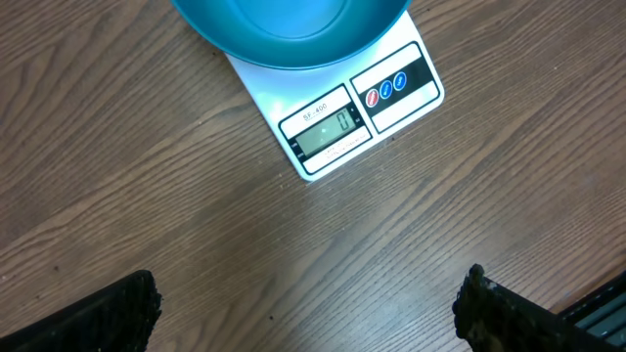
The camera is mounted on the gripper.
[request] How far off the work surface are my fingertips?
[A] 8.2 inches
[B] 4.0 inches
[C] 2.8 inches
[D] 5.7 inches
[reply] A
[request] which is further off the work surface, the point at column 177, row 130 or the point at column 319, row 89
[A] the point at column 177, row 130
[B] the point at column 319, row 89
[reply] B
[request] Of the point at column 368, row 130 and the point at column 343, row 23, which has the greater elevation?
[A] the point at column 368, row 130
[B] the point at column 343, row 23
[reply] B
